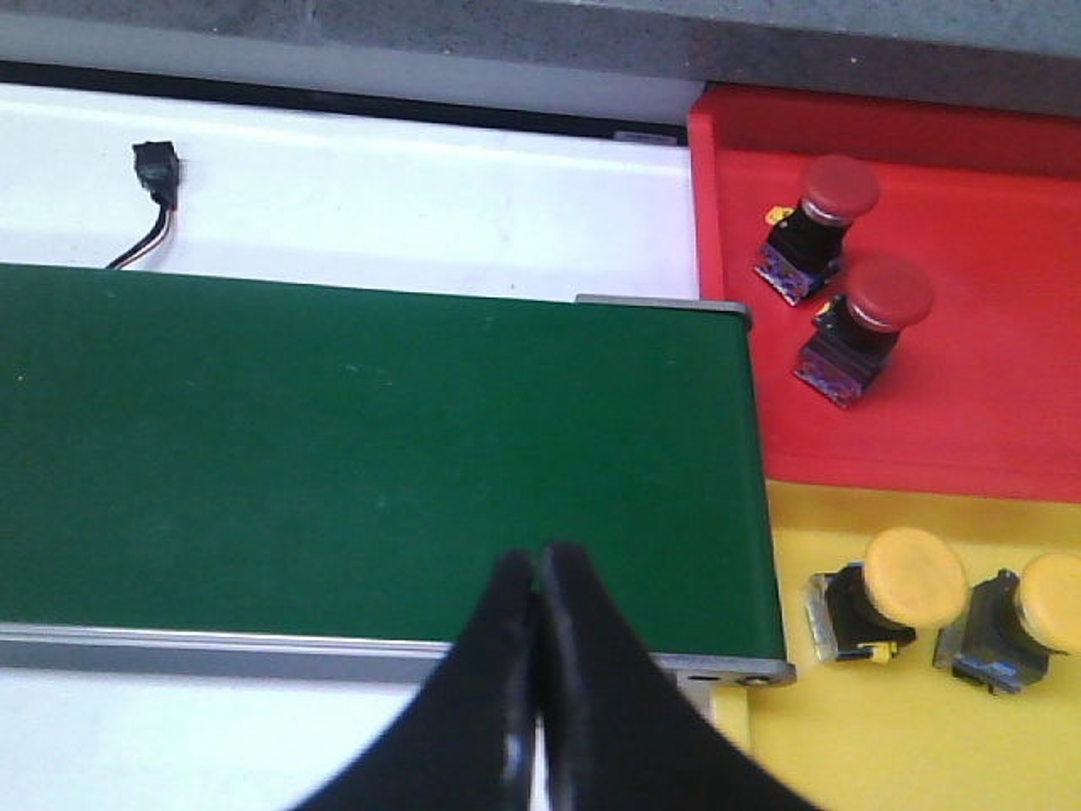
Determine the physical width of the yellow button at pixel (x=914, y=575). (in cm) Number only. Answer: 3.6
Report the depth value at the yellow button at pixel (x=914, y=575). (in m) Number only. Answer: 0.301
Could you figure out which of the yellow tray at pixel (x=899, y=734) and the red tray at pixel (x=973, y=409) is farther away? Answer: red tray
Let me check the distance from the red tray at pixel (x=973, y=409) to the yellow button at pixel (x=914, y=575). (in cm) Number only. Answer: 15.9
